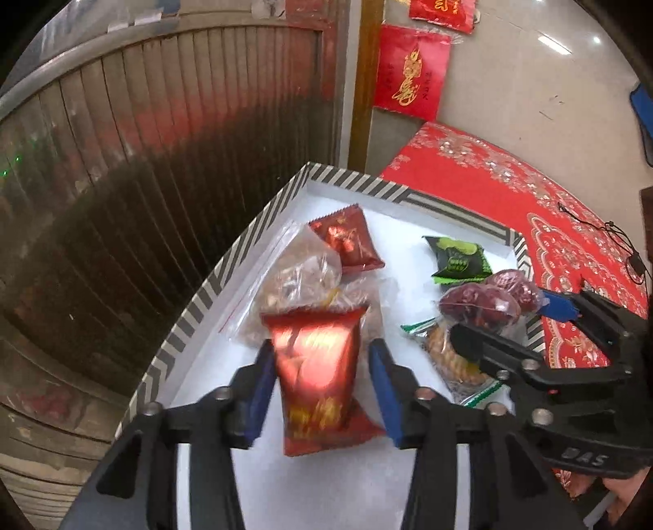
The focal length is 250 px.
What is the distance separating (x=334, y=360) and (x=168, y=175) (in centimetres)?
26.9

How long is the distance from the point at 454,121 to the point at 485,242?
501mm

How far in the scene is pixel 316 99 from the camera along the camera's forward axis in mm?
422

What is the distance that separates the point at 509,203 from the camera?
11.15 inches

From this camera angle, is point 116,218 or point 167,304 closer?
point 116,218

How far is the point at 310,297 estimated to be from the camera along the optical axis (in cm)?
12.9

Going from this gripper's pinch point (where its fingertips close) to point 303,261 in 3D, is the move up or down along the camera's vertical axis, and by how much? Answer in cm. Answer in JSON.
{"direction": "up", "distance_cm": 4.6}

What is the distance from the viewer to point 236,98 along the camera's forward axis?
0.834 ft

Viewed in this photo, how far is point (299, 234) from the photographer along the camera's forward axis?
171mm

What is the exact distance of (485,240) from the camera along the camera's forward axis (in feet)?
0.66

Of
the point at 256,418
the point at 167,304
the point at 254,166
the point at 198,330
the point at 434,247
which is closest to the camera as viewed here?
the point at 256,418

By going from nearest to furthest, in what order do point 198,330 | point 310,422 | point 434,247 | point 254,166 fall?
1. point 310,422
2. point 198,330
3. point 434,247
4. point 254,166

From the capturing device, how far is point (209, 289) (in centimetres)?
14.0

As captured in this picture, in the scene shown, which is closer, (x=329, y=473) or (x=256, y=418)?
(x=256, y=418)

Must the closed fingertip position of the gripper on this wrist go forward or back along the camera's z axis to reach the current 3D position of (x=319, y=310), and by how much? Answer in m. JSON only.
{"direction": "back", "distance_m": 0.019}

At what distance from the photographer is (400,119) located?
550mm

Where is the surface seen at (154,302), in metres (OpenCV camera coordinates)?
(-0.221, 0.028, 0.278)

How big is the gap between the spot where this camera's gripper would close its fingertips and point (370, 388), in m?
0.04

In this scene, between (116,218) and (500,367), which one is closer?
(500,367)

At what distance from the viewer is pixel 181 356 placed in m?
0.13

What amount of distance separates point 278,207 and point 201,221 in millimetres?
179

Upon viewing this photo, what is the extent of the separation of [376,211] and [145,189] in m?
0.24

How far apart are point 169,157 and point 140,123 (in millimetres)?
60

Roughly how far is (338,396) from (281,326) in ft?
0.13

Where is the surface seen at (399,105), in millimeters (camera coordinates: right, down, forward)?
(200, -453, 506)

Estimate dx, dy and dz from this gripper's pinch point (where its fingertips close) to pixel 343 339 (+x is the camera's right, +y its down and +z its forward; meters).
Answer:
(0.009, -0.011, -0.029)

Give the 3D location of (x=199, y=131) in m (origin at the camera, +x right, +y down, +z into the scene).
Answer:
(-0.147, -0.180, 0.235)
